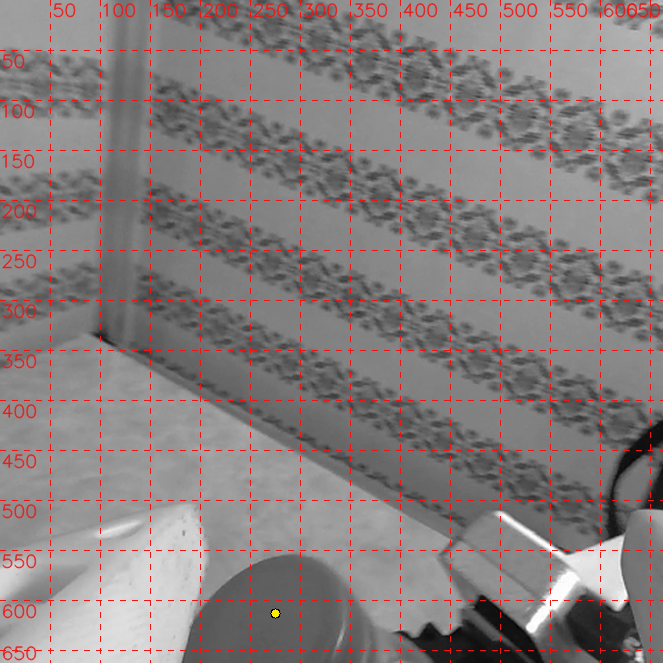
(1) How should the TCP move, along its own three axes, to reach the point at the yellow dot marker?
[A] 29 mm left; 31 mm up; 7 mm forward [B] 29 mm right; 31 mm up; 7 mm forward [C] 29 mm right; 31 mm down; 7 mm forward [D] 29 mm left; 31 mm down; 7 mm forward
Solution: D
